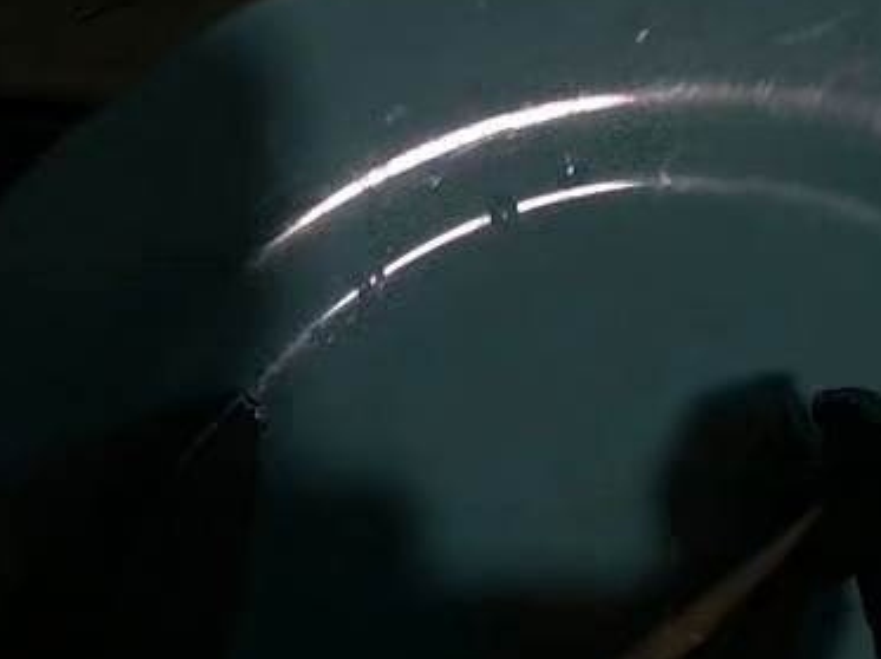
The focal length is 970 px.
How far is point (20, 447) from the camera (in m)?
0.101
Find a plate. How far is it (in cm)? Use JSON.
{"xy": [546, 175], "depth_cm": 12.5}
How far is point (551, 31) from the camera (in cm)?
12.2
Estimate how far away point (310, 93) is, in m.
0.117
